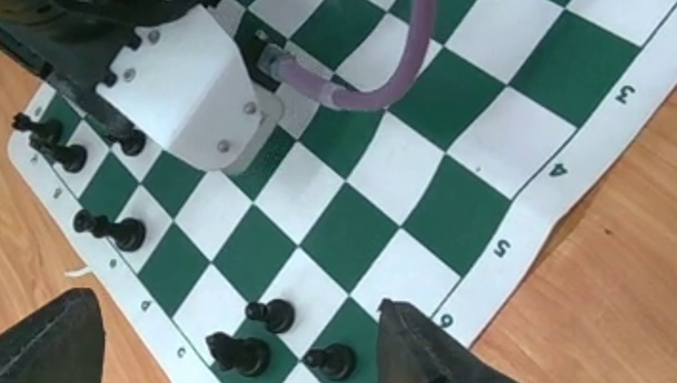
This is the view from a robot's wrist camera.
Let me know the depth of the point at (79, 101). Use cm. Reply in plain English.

Somewhere near 37.9 cm.

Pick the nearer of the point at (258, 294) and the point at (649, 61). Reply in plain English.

Pretty sure it's the point at (649, 61).

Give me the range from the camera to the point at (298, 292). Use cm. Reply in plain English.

36.9 cm, roughly.

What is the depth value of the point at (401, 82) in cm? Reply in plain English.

32.1 cm or so.

